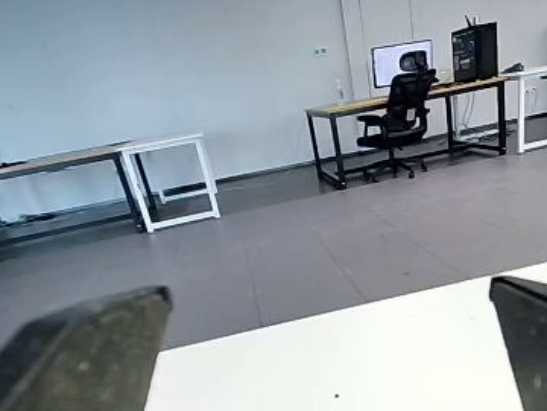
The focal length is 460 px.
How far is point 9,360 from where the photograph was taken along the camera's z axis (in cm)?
6.1

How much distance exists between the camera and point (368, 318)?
43.0 centimetres

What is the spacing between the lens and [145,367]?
0.278ft

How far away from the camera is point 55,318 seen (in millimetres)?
68

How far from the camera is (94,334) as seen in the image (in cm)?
7.0

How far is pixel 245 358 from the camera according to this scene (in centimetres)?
40.6
